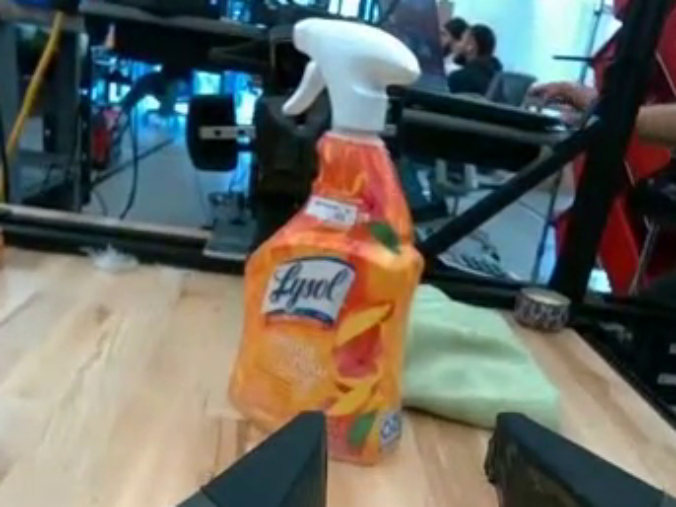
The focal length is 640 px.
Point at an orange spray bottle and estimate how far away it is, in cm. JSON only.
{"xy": [336, 269], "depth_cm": 38.6}
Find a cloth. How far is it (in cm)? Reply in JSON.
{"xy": [475, 377], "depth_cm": 52.6}
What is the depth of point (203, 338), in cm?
57.0
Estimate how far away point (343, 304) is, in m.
0.391
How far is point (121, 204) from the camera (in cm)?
336.8
